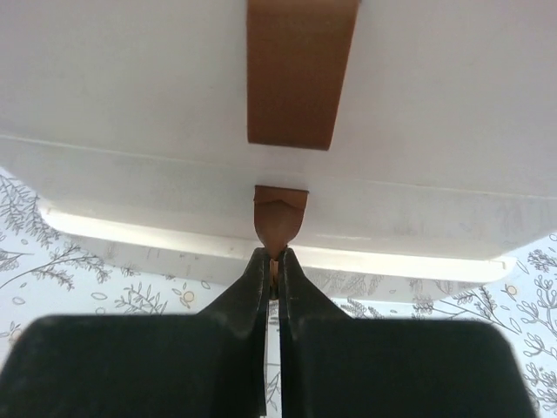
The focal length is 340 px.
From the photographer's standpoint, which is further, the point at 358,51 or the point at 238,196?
the point at 238,196

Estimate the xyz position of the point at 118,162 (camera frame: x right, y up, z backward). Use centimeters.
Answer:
(-5.9, 1.9, -12.6)

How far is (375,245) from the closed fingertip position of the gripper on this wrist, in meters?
0.057

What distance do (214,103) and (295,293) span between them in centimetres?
5.6

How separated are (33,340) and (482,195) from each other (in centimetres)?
13.3

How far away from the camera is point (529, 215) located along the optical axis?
5.22 inches

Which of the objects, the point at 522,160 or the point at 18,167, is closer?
the point at 522,160

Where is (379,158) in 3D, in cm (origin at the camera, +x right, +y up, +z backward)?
(3.2, 1.7, -10.8)

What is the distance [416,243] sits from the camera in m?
0.168

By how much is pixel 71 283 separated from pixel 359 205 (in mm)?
220

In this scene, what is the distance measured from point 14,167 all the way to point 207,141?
91 mm

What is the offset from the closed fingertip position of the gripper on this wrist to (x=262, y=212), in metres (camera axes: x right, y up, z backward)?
(-0.005, 0.019, 0.016)

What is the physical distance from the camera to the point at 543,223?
0.138 metres

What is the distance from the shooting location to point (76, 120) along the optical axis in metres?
0.106

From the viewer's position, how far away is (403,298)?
0.785 ft

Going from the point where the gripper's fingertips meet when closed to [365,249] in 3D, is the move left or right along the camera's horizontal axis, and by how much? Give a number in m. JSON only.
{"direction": "right", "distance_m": 0.047}

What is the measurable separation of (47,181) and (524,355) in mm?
313

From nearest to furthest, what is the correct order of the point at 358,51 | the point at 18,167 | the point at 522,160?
the point at 358,51
the point at 522,160
the point at 18,167

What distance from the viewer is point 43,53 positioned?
0.084 m

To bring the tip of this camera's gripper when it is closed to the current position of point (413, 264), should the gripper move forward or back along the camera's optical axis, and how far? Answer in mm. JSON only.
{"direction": "forward", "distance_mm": 35}

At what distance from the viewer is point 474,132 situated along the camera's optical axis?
0.093 meters

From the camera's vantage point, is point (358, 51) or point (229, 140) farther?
point (229, 140)

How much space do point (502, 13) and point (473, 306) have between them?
0.240m

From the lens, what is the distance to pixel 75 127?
0.110 metres

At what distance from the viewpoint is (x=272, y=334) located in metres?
0.091

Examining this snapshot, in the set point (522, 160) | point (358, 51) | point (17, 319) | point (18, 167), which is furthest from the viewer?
point (17, 319)

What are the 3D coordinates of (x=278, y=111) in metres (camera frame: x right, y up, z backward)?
(0.000, 0.022, -0.075)
